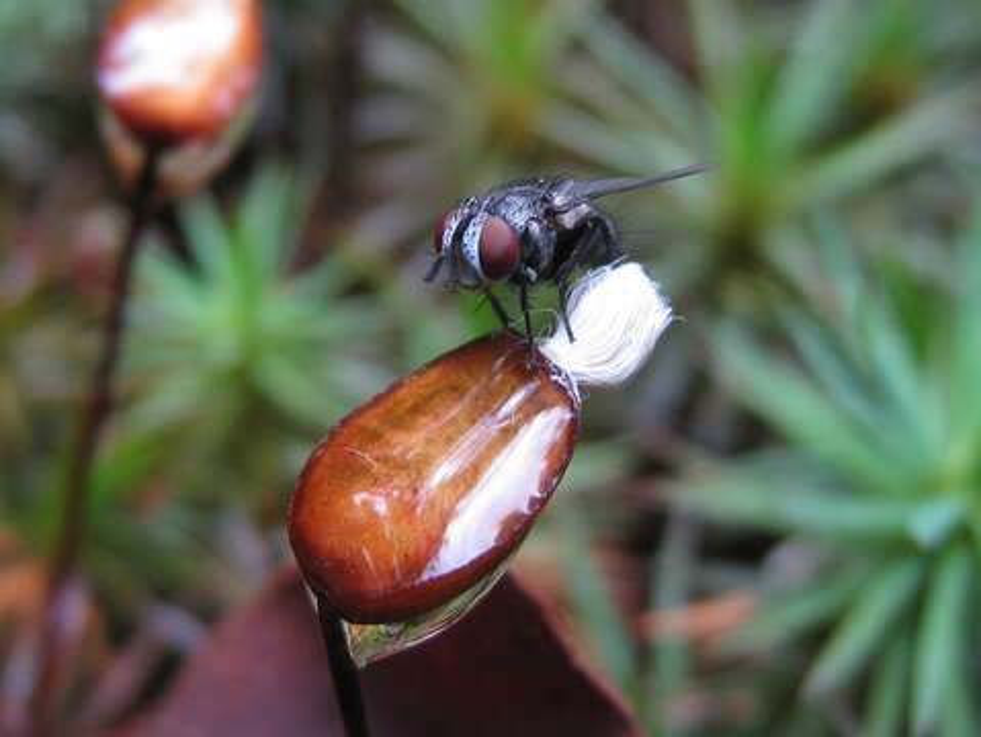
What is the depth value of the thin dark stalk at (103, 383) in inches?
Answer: 2.2in
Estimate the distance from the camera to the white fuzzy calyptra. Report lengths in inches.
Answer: 1.6in
